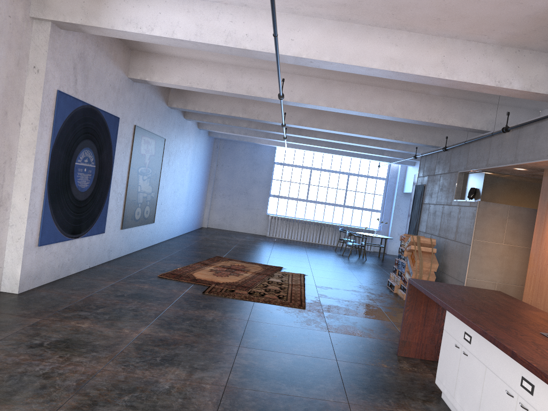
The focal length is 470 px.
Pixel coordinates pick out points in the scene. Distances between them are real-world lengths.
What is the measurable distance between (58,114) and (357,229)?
14083 millimetres

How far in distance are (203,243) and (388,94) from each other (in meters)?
7.38

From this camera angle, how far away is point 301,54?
5.88 metres

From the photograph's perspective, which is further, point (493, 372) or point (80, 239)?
point (80, 239)

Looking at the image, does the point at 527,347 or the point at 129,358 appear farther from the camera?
the point at 129,358

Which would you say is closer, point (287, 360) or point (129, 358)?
point (129, 358)

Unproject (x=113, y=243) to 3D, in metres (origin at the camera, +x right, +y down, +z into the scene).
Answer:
(-3.52, 0.53, 9.24)

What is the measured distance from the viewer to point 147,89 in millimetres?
9908

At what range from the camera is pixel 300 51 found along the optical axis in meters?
5.88

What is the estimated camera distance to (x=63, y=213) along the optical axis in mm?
6985

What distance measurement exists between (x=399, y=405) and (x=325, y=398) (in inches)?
27.4

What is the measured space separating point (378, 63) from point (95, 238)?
563 cm

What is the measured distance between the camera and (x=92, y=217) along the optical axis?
8.02m

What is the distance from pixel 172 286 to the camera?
7.79 meters

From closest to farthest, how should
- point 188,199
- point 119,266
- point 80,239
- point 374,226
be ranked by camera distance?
point 80,239 < point 119,266 < point 188,199 < point 374,226

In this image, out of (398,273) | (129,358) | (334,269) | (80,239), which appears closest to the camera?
(129,358)

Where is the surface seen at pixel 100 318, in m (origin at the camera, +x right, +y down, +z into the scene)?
(-2.28, 1.21, 5.57)

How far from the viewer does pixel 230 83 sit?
8.74m

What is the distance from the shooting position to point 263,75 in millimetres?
8741

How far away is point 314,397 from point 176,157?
10.1m

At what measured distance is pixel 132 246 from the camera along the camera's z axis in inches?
412

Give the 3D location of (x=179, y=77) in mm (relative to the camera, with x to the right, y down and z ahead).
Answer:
(-2124, -2542, 8729)

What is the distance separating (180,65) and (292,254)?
280 inches
